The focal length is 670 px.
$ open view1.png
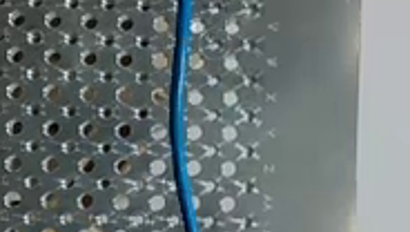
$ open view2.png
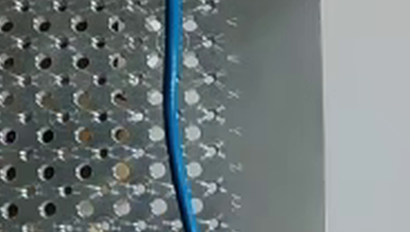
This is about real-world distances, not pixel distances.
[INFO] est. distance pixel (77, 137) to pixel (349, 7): 167 millimeters.
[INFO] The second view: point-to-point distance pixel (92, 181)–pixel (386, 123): 168 millimeters.
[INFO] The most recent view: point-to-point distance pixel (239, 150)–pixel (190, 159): 27 millimeters.
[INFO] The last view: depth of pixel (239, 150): 367 millimeters.
